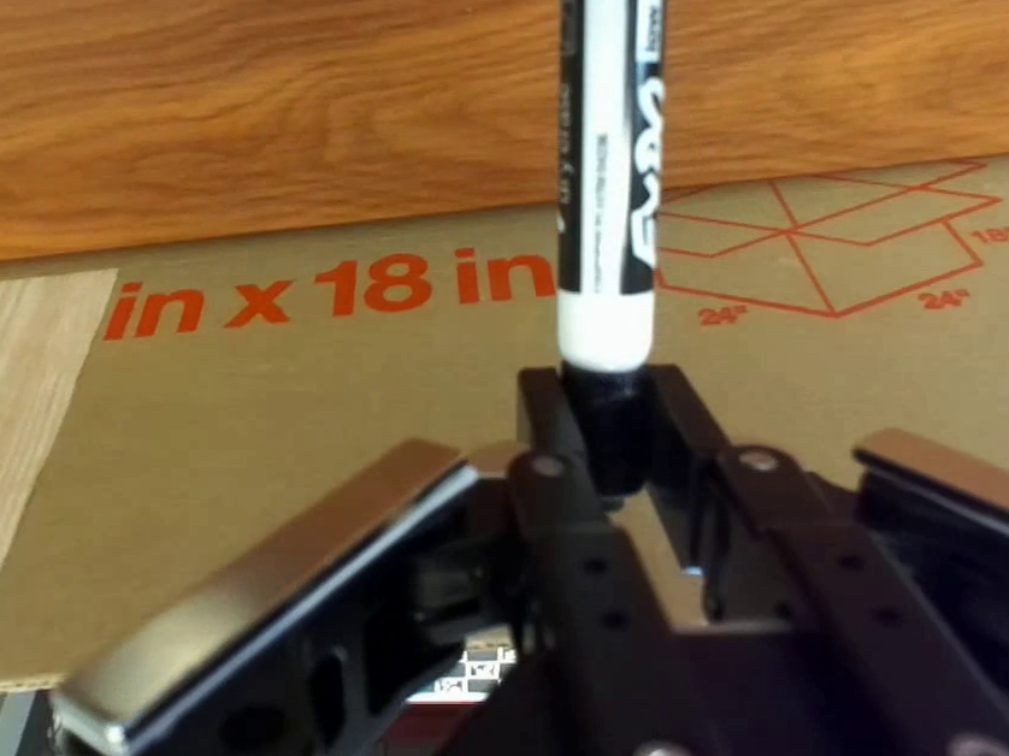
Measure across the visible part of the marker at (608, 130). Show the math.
True size ≈ 1.7 cm
Edge pixels: (558, 130), (661, 132)
Size in pixels = √((661 - 558)² + (132 - 130)²) = 103 px
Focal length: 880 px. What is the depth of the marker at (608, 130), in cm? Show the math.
Distance from the camera = focal length · true size / size in pixels = 880 · 1.7 / 103 = 14.5 cm
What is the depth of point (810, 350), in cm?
25.7
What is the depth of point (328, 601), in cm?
10.0
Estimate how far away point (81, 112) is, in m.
0.30
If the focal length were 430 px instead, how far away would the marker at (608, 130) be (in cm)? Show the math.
Distance from the camera = focal length · true size / size in pixels = 430 · 1.7 / 103 = 7.1 cm
